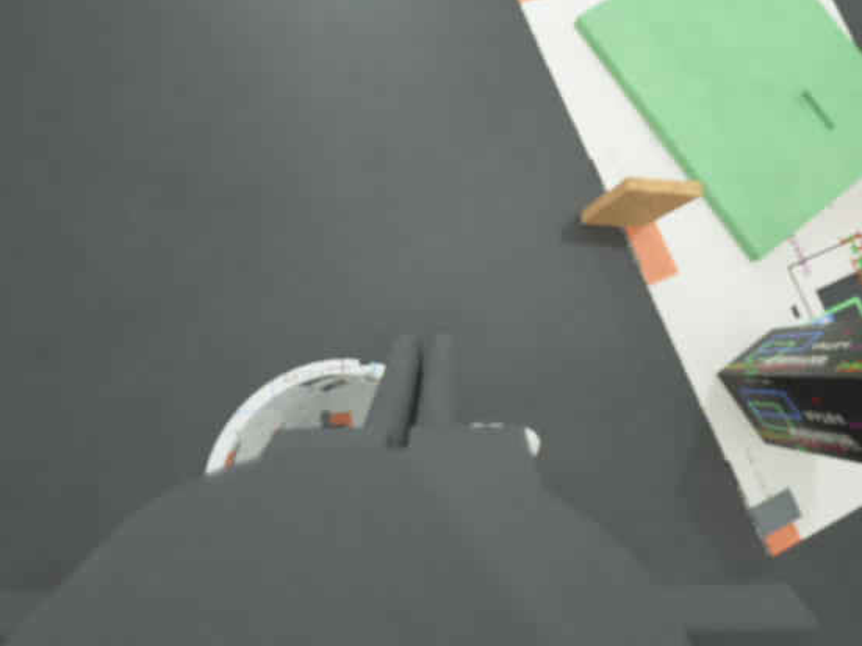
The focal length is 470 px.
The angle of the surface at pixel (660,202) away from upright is 0 deg.
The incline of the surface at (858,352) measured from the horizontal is 90 deg.
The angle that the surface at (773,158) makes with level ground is 0 deg.
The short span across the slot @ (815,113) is 1.4 cm.
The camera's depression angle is 83 deg.
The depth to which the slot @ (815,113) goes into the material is 0.5 cm.
